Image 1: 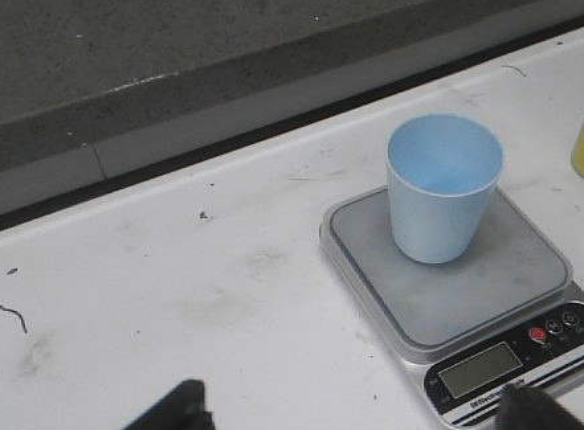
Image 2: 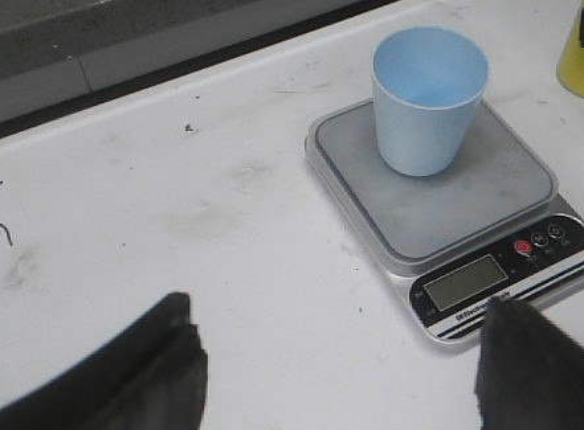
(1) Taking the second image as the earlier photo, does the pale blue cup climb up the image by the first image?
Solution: No
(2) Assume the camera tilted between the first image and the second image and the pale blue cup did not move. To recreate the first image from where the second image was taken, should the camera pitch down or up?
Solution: Up
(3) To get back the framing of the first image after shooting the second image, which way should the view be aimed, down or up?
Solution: Up
